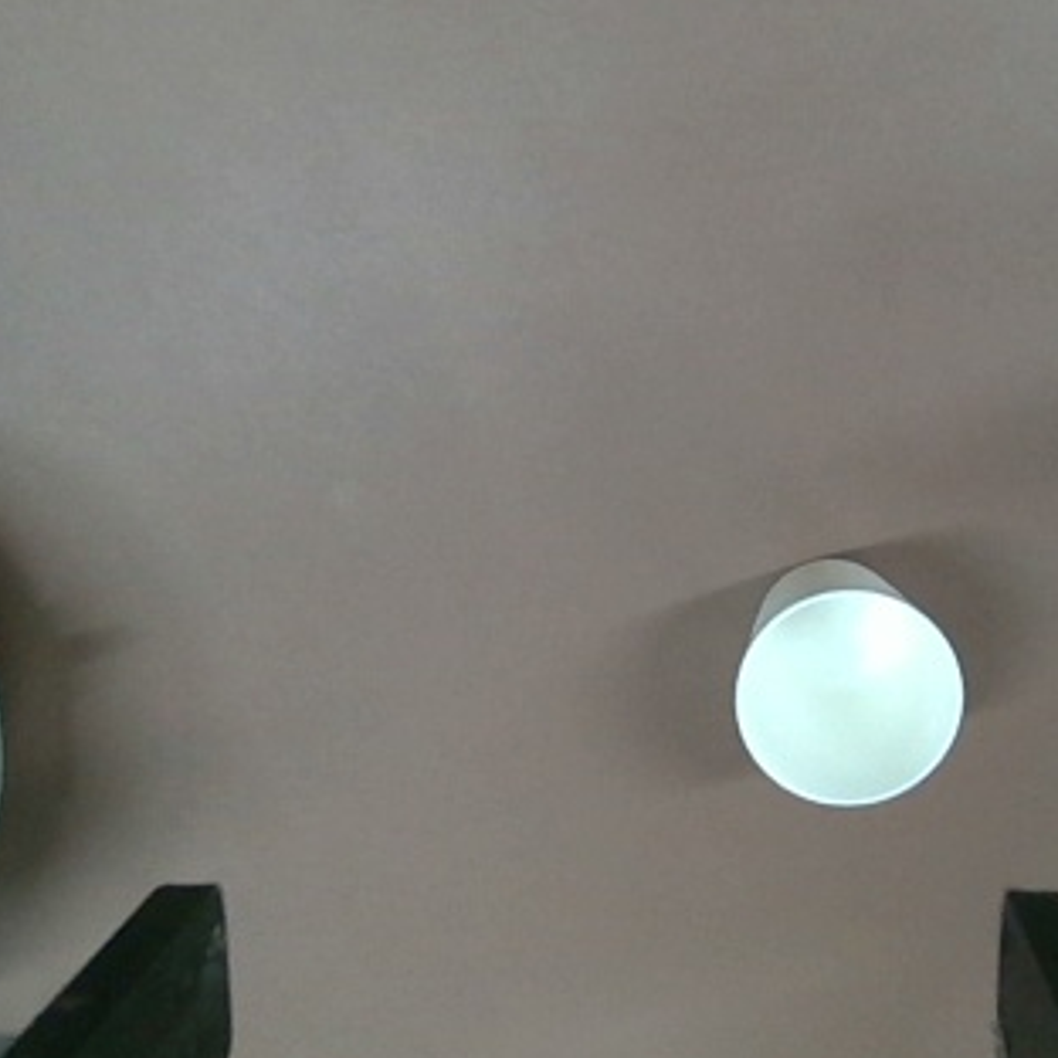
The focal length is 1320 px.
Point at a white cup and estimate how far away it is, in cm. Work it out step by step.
Pixel: (846, 679)
Endpoints: (746, 651), (957, 726)
Size in the image = sqrt((957 - 746)^2 + (726 - 651)^2) = 224 px
Real size: about 7.6 cm
Depth = focal length * real size / size in the image = 1320 * 7.6 / 224 = 44.8 cm
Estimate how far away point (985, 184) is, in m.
0.494
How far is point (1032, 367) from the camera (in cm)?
50.6
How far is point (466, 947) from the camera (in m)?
0.558
